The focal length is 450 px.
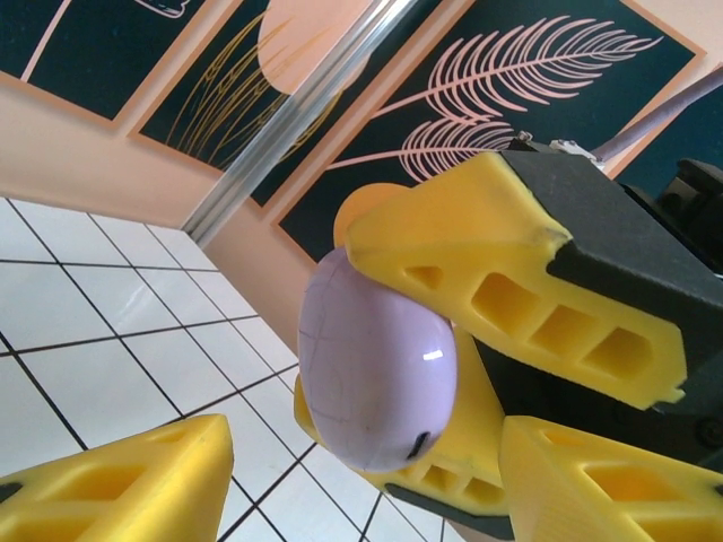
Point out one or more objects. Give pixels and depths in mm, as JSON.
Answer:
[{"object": "lavender charging case", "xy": [379, 361], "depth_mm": 80}]

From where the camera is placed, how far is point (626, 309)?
0.245 feet

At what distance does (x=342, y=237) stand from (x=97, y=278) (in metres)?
0.388

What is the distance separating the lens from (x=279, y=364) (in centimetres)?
62.4

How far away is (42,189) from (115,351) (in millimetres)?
250

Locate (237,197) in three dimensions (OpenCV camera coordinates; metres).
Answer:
(-0.216, -0.136, 0.793)

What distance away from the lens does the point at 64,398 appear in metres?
0.326

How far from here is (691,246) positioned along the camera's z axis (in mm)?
106

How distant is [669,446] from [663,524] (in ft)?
0.165

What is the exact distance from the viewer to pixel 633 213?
0.091m

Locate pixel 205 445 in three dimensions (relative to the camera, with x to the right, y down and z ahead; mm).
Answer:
(-28, 32, 82)

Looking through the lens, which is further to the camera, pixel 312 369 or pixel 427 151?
pixel 427 151

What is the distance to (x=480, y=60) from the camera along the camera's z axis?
708 mm

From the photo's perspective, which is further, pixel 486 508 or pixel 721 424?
pixel 486 508

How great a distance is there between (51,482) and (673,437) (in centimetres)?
12.0

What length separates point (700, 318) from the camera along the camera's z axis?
0.073 m

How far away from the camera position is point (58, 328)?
1.225 ft

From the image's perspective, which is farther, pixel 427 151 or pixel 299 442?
pixel 427 151
